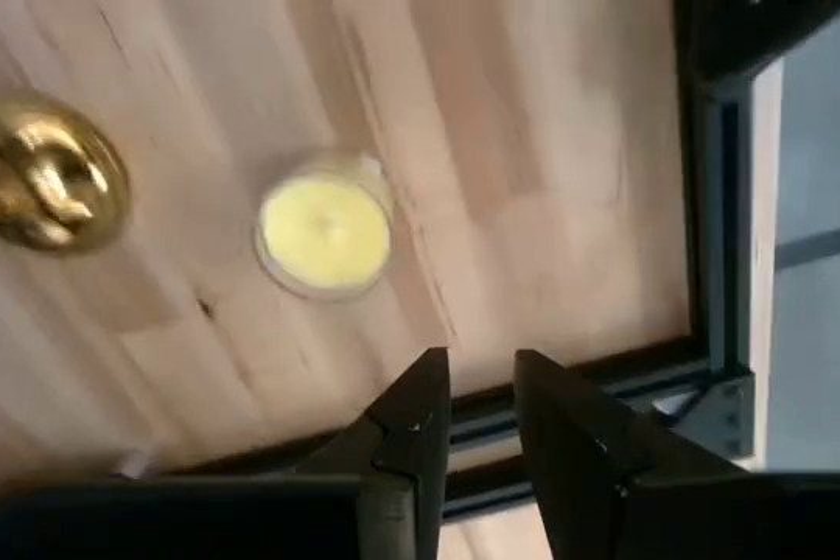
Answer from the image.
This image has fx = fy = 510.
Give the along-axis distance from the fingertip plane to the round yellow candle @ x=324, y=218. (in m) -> Depth-wise, along the approach, the round yellow candle @ x=324, y=218 lies in front of the fingers by 0.092m.
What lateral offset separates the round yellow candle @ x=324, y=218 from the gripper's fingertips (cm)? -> In the left-right direction, the round yellow candle @ x=324, y=218 is displaced from the claw by 5.6cm left.
